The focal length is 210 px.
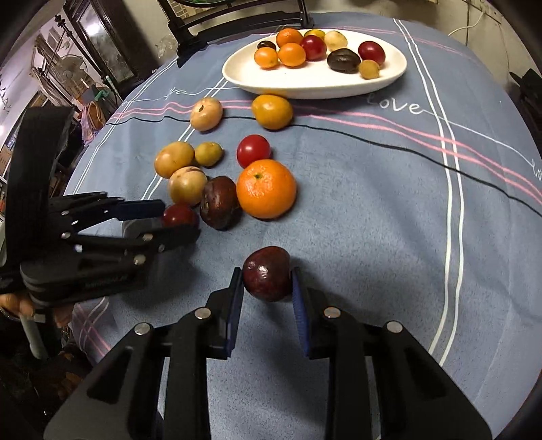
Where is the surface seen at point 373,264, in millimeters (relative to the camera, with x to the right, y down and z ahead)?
(71, 30, 127)

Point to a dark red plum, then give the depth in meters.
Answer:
(267, 278), 0.111 meters

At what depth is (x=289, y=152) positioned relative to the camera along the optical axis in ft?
0.599

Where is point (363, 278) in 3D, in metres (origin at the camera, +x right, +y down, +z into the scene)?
(0.064, 0.039, 0.125)

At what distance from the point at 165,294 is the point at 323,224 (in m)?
0.145

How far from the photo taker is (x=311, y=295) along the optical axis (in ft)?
0.295

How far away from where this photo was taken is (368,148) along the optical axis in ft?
0.526

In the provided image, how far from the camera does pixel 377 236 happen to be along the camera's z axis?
0.435 feet

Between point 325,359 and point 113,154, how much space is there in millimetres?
437

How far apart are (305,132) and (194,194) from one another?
4.73 inches

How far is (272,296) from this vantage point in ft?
0.373

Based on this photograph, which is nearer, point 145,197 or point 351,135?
point 351,135

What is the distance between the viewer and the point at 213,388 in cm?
11.7

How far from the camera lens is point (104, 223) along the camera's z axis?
0.735 ft

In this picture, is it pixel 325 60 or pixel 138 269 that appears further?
pixel 325 60

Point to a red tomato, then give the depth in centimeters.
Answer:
[253, 151], 16.8 centimeters

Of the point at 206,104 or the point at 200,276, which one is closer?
the point at 200,276

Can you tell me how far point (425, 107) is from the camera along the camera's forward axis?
156 millimetres

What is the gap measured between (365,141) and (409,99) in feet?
0.327

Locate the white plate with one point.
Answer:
(305, 83)

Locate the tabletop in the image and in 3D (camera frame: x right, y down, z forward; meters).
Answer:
(373, 220), at (0.076, 0.000, 0.137)
